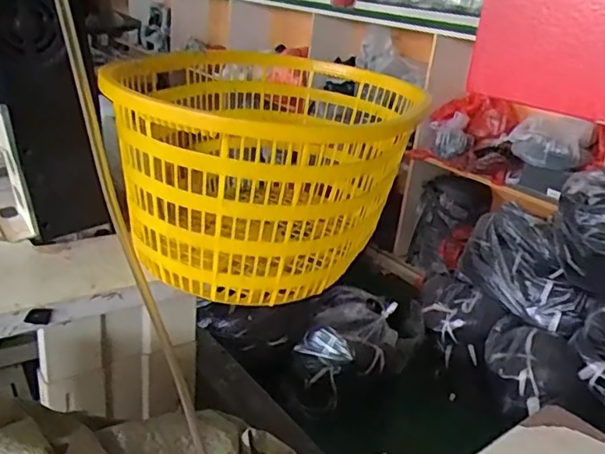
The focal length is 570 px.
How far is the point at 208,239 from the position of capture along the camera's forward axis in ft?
2.54

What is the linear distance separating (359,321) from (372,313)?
0.06 metres

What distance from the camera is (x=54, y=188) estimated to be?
1.02 m

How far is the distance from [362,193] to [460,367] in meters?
1.28

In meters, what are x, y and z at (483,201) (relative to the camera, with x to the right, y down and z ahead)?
(0.776, -0.108, 2.450)

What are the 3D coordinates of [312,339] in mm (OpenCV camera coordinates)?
(30, 349, 1771)

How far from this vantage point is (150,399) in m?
1.09

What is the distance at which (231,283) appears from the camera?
32.42 inches

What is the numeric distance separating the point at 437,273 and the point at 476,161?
544 millimetres

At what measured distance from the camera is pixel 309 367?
175.4 centimetres

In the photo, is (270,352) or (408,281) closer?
(270,352)

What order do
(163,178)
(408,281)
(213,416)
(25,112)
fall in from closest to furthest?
(163,178)
(25,112)
(213,416)
(408,281)

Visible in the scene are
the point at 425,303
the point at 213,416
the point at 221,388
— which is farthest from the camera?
the point at 425,303

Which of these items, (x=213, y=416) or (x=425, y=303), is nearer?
(x=213, y=416)

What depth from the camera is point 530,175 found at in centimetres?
221.3

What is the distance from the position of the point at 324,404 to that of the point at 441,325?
1.583 ft

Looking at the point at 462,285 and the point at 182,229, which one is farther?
the point at 462,285

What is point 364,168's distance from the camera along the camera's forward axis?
815 mm

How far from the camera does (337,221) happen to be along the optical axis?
2.717ft

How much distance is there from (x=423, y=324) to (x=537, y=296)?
37.4cm

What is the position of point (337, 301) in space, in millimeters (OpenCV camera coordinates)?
(119, 255, 1963)

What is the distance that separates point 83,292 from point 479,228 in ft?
5.04

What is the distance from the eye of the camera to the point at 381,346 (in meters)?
1.73
